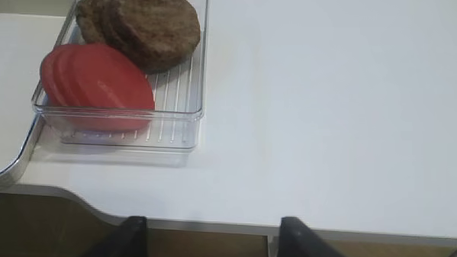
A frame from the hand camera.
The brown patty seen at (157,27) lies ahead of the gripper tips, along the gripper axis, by 0.281 m.
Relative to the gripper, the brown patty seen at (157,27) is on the left.
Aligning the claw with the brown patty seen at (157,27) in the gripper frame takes 0.053 m to the left and 0.061 m up.
